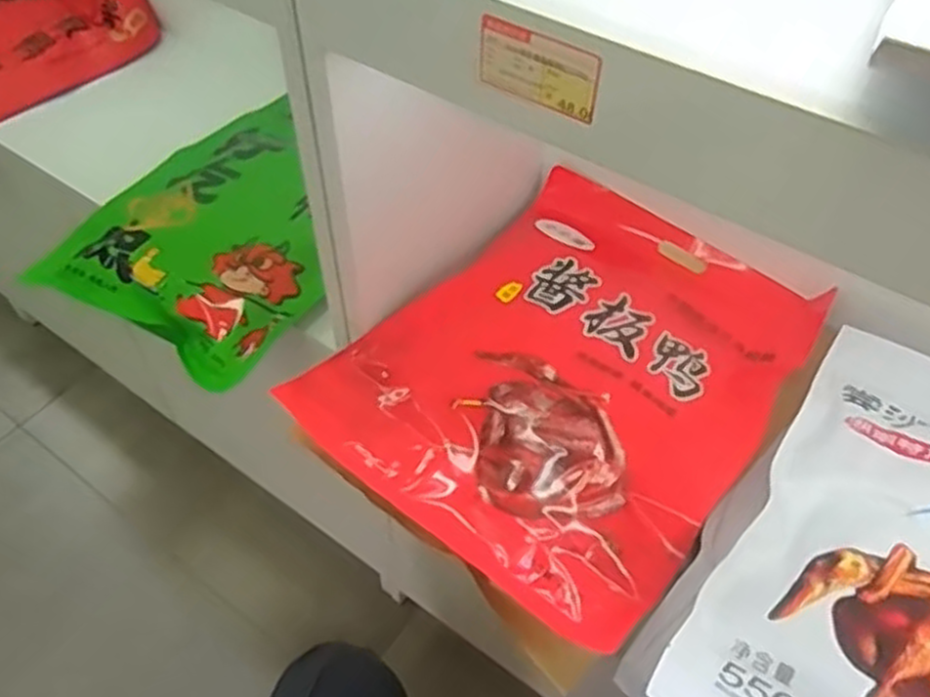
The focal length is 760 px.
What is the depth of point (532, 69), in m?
0.40
